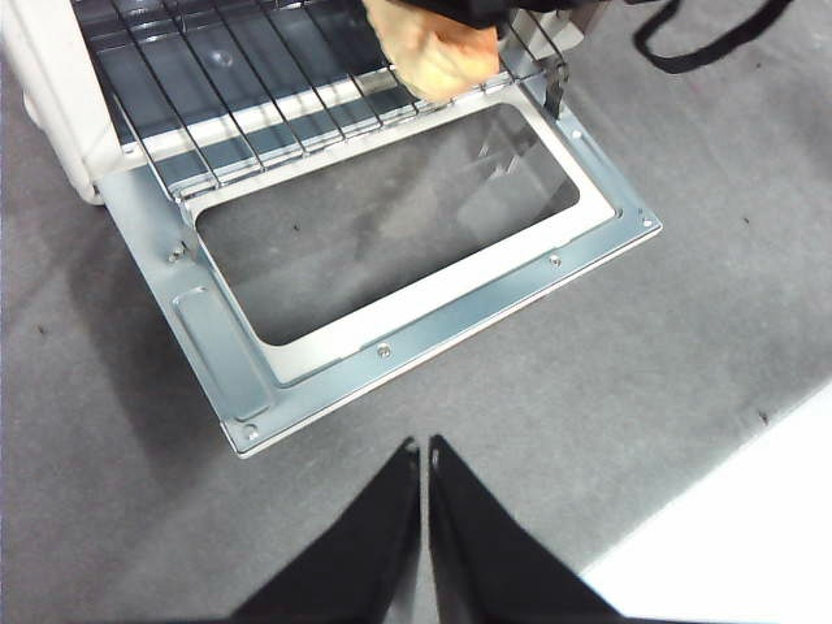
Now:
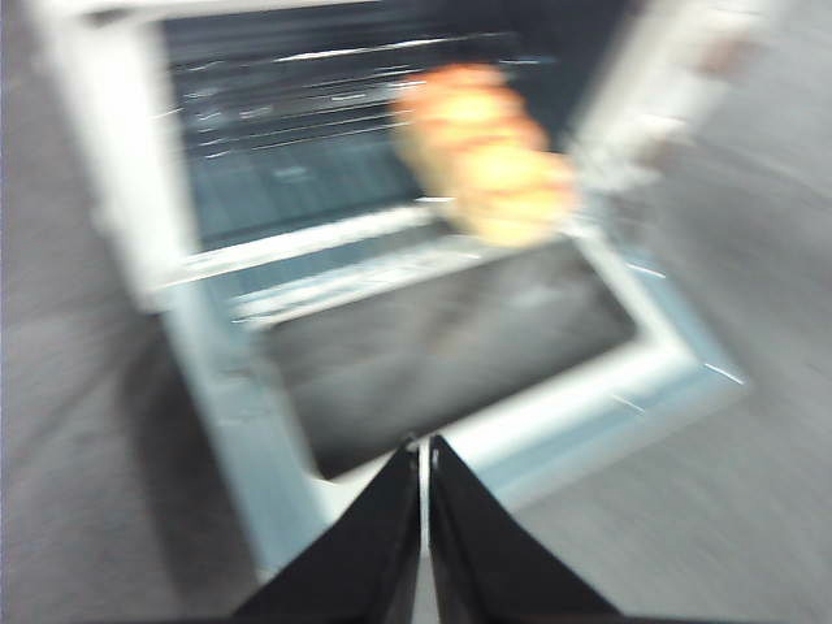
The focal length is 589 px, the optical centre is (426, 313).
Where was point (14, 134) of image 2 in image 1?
out of view
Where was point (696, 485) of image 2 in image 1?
[622, 328]
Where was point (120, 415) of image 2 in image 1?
[73, 305]
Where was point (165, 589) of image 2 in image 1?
[142, 453]
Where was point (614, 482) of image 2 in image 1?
[548, 332]
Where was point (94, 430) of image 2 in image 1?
[50, 321]
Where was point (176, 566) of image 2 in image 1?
[149, 433]
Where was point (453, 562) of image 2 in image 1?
on the gripper
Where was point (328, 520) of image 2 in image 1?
[283, 379]
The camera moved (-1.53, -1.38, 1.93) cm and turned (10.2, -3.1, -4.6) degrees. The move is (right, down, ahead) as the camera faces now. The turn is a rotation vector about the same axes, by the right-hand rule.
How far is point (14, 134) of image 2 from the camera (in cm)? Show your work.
Same point in image 1: out of view, so can't triangulate
Depth by eye ≈ 37.1 cm
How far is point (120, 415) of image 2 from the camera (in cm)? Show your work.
Same point in image 1: (73, 305)
Lens distortion: small
Without the rotation = (73, 305) rotated by (-10.2, 3.1, 4.6) degrees = (110, 383)
Parallax in y = 383 - 415 = -32 px
Pixels from centre = 383 - 313 = 70 px
Depth = (focal length × move down - pixels from centre × move ahead) / parallax = (589 × (-1.38) - 70 × 1.93) / (-32) = (-812.82 - 135.1) / (-32) = -947.92 / (-32) = 29.6 cm
